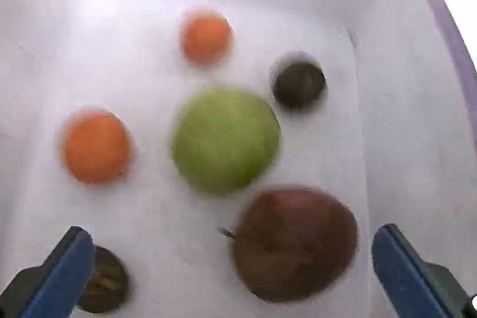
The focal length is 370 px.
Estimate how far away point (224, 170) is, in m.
0.193
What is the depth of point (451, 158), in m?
0.171
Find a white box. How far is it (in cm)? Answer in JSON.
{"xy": [424, 109], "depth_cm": 20.2}
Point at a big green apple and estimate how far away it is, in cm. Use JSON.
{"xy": [225, 147], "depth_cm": 19.2}
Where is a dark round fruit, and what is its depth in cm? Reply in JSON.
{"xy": [299, 84], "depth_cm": 25.0}
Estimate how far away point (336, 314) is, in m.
0.209
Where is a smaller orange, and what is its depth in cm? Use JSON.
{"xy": [206, 36], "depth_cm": 24.7}
